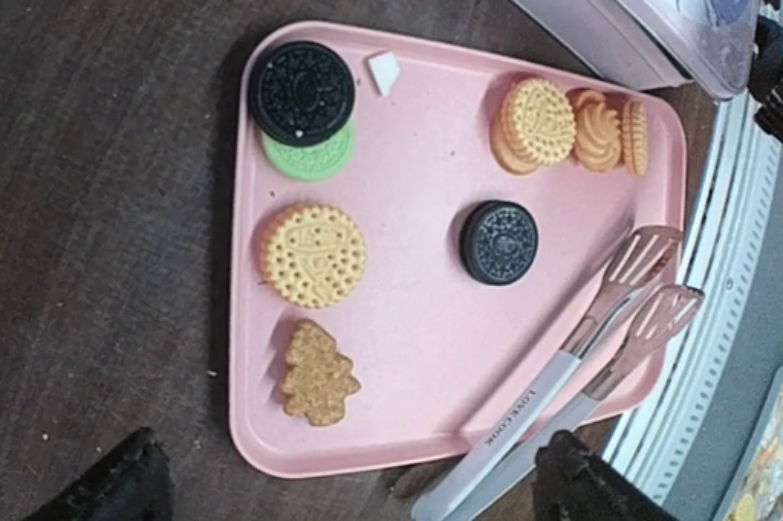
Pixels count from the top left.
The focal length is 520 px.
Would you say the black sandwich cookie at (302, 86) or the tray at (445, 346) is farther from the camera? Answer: tray
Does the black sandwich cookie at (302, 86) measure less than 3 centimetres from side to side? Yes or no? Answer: No.
